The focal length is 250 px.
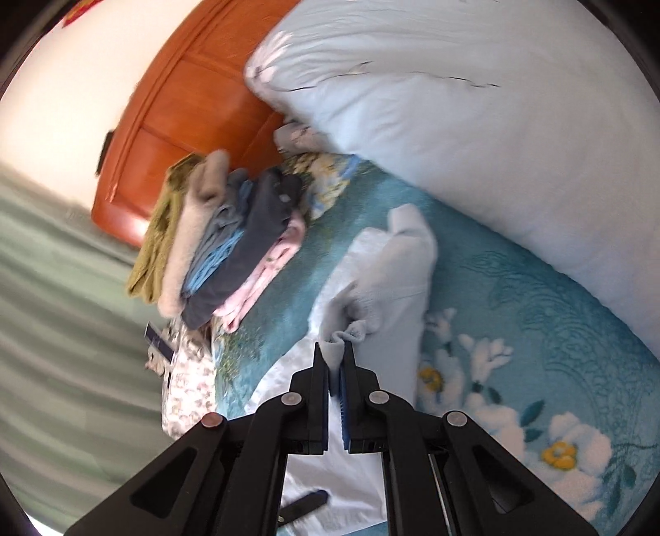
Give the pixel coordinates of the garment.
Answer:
(392, 280)

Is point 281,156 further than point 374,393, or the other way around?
point 281,156

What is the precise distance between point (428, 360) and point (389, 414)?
0.156 m

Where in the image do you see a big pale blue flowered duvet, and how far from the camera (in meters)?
(474, 103), 0.161 meters

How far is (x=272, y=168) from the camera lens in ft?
1.475

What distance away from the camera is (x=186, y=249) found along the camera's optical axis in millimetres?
388

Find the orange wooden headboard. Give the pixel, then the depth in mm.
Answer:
[185,103], 540 mm

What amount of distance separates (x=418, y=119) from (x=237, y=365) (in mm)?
530

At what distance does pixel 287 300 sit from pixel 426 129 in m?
0.335

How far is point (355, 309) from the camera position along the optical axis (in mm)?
137

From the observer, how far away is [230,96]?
570mm

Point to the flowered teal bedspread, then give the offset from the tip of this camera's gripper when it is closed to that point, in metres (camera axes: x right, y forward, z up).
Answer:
[515, 330], offset (0.139, 0.021, 0.001)

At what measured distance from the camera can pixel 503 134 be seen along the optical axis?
141 millimetres

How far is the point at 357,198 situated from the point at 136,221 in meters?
0.823

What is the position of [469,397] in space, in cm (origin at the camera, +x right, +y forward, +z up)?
(11.0, 16.1, -8.9)

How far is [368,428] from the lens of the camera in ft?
0.222

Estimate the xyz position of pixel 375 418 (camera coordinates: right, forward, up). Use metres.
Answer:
(0.015, 0.071, -0.043)

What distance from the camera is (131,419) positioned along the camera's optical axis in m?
0.796

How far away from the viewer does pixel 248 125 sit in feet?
2.134

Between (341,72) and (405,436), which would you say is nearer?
(405,436)

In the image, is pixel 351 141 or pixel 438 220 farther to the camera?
pixel 351 141
